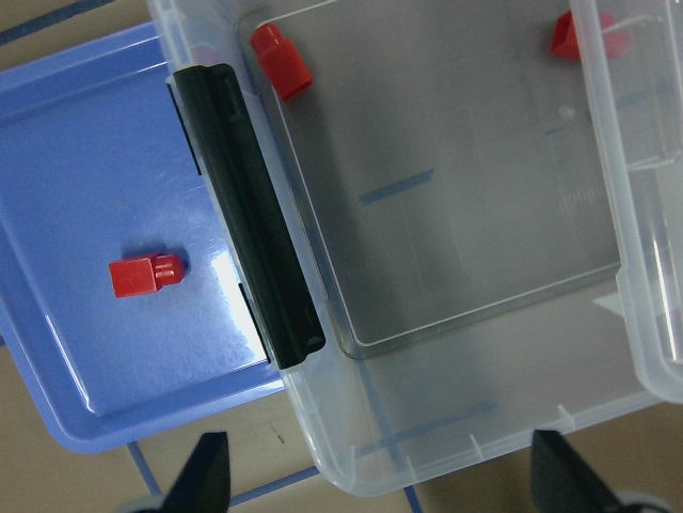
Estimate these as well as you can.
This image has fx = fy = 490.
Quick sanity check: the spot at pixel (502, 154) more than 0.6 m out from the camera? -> no
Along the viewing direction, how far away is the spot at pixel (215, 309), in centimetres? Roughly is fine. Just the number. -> 47
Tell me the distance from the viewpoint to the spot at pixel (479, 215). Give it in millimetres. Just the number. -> 464
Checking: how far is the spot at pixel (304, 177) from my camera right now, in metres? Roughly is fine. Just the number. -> 0.45
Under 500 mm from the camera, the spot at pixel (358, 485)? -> yes
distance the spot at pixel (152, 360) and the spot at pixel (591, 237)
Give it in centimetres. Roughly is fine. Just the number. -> 44
